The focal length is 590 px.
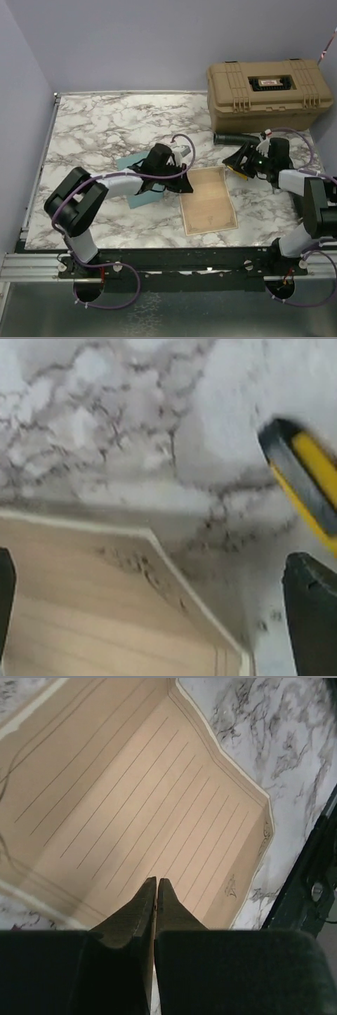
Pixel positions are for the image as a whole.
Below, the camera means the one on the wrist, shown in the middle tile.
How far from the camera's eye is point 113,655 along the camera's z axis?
25.5 centimetres

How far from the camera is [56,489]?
269mm

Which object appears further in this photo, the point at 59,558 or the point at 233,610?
the point at 59,558

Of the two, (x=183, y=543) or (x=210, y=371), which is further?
(x=183, y=543)

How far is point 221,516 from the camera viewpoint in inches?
7.75

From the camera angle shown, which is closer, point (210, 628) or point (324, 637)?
point (324, 637)

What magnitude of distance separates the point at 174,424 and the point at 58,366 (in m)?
0.076

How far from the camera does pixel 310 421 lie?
0.166 metres

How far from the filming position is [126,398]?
22.4 centimetres

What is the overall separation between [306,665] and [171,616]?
0.086m

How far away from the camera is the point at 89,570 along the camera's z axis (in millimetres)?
223

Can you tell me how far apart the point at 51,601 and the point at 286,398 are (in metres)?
0.165

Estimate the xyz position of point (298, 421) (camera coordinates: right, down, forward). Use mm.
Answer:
(37, -25, 169)

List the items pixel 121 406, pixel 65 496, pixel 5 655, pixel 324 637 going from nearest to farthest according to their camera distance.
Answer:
pixel 324 637 → pixel 121 406 → pixel 65 496 → pixel 5 655

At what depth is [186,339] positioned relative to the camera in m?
0.197

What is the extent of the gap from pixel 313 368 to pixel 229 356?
0.103ft

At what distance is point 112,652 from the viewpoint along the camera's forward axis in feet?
0.838

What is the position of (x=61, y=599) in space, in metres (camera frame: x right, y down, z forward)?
(-0.050, 0.043, 0.276)

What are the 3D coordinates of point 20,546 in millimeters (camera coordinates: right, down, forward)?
(-64, 17, 255)

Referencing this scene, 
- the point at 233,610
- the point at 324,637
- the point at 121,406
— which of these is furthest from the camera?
the point at 121,406

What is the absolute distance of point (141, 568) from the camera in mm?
191

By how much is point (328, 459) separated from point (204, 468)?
4.9 centimetres

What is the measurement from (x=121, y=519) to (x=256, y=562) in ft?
0.222
